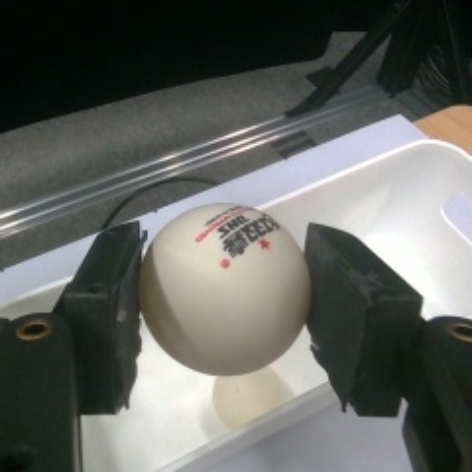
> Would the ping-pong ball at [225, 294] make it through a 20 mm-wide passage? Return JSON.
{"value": false}
